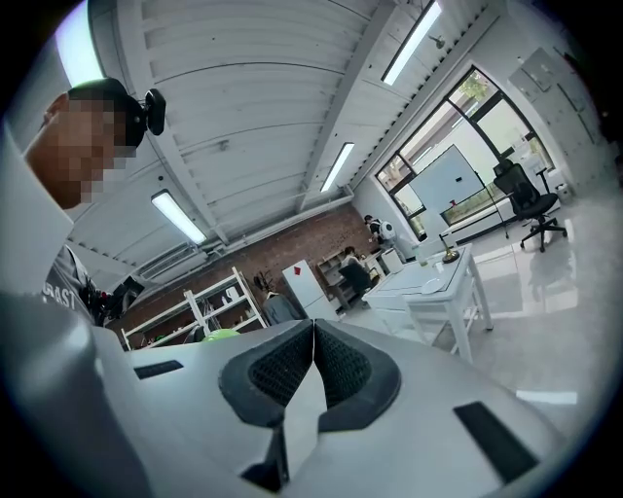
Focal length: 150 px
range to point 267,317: 2.86 m
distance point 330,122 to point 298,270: 2.56 m
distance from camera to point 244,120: 1.16 m
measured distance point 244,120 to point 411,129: 3.20 m
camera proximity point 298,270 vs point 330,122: point 330,122
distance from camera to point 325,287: 3.57 m
